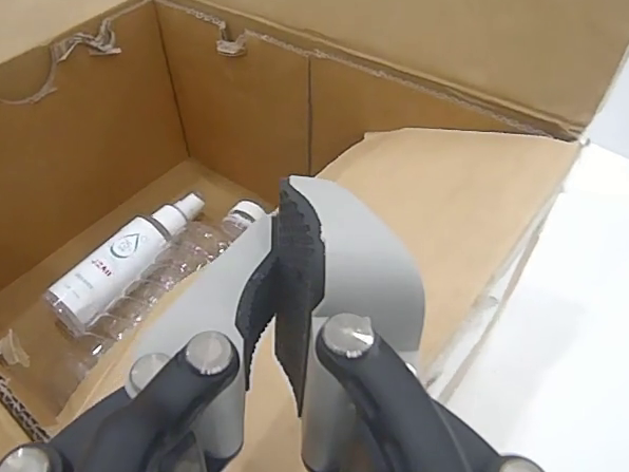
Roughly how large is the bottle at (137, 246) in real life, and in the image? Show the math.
Real span ~ 13.4 cm
Endpoints: (58, 317), (197, 194)
Apparent span = sqrt((197 - 58)**2 + (317 - 194)**2) = 186 px
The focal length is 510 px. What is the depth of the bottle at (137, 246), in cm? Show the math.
Distance = focal length * real span / apparent span = 510 * 13.4 / 186 = 36.7 cm
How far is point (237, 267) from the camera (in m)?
0.109
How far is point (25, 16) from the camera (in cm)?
35.7
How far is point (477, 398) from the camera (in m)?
0.311
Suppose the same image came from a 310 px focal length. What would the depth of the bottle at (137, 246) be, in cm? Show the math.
Distance = focal length * real span / apparent span = 310 * 13.4 / 186 = 22.3 cm
